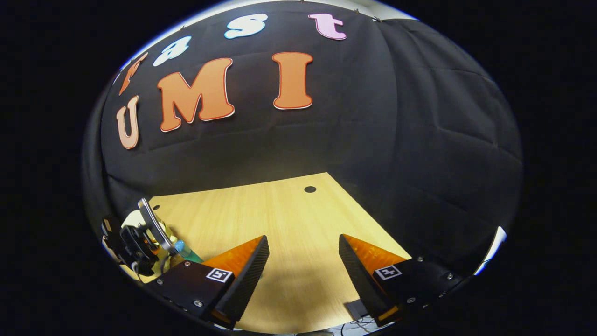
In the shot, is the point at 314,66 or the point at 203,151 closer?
the point at 314,66

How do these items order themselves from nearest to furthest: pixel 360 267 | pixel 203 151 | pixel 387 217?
pixel 360 267 < pixel 203 151 < pixel 387 217

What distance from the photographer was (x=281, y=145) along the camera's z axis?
0.659 m

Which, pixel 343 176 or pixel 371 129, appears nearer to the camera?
pixel 371 129

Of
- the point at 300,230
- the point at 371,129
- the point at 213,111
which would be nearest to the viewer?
the point at 300,230

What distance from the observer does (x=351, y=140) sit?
73.7 centimetres

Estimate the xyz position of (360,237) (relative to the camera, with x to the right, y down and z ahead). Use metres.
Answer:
(0.178, 0.215, 0.371)

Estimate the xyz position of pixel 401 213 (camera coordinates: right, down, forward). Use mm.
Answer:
(575, 263, 675)

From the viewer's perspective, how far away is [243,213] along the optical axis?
0.511 meters

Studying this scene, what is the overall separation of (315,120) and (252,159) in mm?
348

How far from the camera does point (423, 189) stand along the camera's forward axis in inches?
21.27

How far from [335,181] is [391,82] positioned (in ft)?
2.035

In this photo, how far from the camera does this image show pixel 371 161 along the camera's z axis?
0.742 meters

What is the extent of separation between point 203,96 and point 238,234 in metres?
0.596

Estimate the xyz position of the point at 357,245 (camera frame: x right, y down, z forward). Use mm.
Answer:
(53, 76, 115)

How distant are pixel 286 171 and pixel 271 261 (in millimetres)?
497

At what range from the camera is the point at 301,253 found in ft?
1.125

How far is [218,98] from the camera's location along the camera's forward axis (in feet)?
1.528

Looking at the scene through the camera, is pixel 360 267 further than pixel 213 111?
No

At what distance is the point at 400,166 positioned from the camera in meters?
0.632

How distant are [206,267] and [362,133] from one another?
2.710 ft

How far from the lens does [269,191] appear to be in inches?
25.75

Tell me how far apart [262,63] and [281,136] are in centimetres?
37.6
